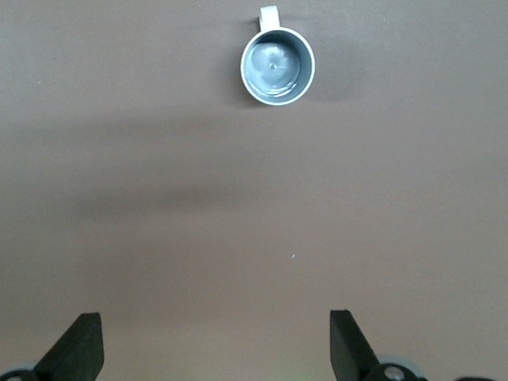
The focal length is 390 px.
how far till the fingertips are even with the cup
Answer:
About 37.1 centimetres.
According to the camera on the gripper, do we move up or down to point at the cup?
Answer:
Up.
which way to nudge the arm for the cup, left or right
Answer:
Right.
